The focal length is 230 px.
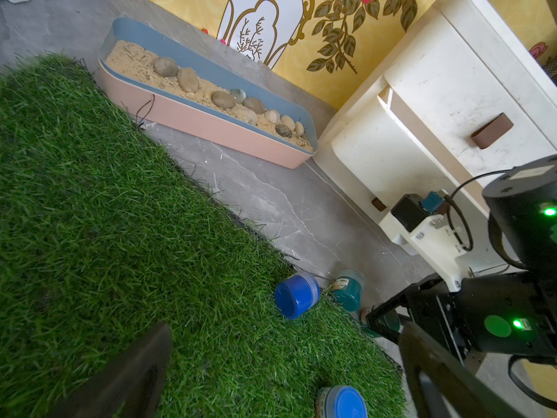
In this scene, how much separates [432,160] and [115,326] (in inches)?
12.57

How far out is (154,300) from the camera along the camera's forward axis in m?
0.176

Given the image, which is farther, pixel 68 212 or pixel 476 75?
pixel 476 75

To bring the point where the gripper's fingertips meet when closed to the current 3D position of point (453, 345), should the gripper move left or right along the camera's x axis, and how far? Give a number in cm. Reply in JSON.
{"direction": "right", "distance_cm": 14.8}

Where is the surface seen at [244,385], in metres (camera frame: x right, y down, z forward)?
(-0.026, 0.128, 0.186)

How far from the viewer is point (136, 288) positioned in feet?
0.573

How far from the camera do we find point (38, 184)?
167mm

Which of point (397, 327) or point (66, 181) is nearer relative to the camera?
point (66, 181)

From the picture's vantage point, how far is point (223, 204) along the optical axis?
0.851ft

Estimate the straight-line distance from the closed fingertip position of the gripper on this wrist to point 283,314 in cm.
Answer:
13.9

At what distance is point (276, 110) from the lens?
351 mm

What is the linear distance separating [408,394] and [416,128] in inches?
12.16

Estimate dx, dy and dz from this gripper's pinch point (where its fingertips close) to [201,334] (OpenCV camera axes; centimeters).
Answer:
(-6.1, 4.3, 8.7)

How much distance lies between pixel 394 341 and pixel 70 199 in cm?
34.0

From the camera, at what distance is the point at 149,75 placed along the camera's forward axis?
0.818 ft

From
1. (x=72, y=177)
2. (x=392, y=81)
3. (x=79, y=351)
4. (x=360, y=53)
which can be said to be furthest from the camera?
(x=360, y=53)

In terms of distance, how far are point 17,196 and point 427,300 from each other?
335mm

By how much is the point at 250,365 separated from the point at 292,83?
0.509 m

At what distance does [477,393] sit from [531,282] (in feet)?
0.603

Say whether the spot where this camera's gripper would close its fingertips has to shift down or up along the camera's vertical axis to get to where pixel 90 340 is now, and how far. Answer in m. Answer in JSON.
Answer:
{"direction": "down", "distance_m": 0.029}

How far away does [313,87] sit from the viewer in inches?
21.11

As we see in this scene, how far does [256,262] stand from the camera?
0.789 feet

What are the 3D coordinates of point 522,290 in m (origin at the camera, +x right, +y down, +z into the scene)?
(0.190, 0.059, 0.179)

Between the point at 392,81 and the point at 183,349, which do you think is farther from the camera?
the point at 392,81

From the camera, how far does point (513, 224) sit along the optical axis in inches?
6.54

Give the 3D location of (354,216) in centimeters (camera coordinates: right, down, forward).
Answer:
(12.9, 1.1, 39.4)

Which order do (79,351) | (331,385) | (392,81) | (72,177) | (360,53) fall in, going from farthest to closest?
(360,53), (392,81), (331,385), (72,177), (79,351)
